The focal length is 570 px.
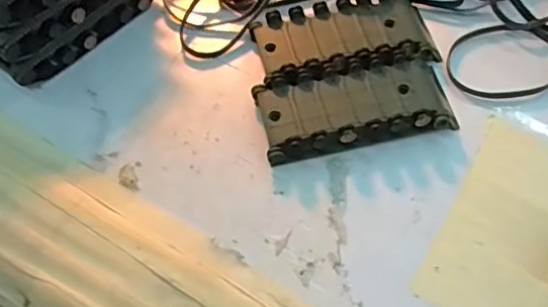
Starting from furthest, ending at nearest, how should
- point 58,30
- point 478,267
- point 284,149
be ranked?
point 58,30
point 284,149
point 478,267

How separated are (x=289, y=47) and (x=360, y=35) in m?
0.038

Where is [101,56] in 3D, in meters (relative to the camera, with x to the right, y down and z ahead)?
(-0.090, -0.052, 0.320)

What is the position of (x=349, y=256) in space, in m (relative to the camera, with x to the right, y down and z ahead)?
(0.034, 0.046, 0.252)

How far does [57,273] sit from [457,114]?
0.653 feet

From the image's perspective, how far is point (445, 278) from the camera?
0.243 meters

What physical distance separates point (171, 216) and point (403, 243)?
0.105 meters

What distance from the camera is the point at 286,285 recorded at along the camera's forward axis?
0.808 ft

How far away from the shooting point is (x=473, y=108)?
0.292m

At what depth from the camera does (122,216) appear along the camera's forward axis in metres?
0.263

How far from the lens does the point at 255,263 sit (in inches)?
9.95

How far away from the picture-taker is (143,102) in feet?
0.994

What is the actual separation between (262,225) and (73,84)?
0.128m

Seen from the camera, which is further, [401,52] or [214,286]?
[401,52]

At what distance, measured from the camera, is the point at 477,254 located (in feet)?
0.807

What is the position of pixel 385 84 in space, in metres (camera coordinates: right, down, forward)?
(0.056, -0.035, 0.285)

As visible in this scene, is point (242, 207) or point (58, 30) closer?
point (242, 207)

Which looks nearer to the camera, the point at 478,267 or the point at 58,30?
the point at 478,267

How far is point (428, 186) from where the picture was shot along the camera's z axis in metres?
0.268

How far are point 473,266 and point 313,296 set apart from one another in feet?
0.235

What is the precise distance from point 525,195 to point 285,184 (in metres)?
0.115

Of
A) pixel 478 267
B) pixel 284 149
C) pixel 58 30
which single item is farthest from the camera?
pixel 58 30

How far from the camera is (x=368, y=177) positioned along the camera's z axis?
27.3cm
